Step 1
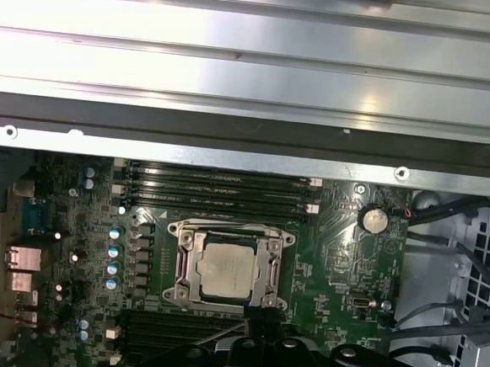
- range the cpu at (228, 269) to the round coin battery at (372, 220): 12.2 cm
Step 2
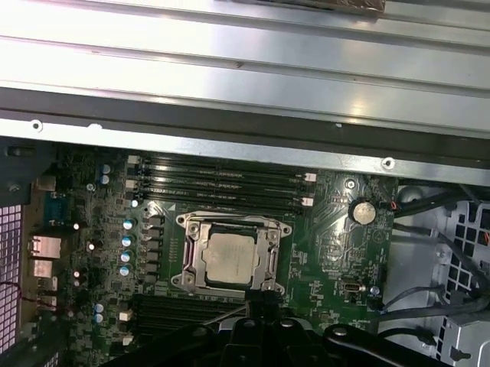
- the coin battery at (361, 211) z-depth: 26.9 cm
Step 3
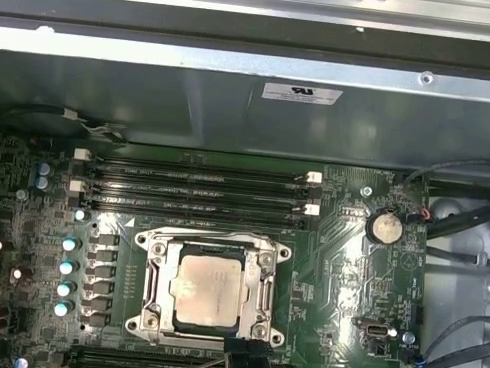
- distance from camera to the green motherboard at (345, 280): 26.7 cm
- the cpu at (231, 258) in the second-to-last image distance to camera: 26.8 cm
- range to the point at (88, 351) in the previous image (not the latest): 28.1 cm
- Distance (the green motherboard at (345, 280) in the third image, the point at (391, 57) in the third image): 17.7 cm
